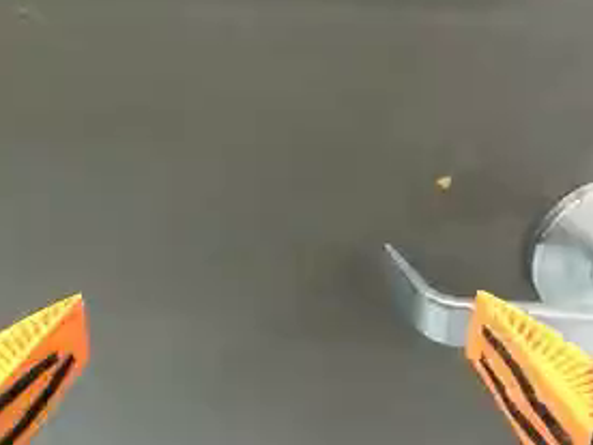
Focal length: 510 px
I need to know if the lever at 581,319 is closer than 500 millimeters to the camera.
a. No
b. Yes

b. Yes

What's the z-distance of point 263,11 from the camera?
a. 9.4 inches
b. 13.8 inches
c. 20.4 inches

a. 9.4 inches

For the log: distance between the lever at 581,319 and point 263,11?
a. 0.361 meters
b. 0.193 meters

b. 0.193 meters

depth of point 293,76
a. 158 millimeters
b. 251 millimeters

b. 251 millimeters

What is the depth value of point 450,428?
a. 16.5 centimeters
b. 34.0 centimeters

b. 34.0 centimeters

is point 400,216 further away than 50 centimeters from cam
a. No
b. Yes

a. No

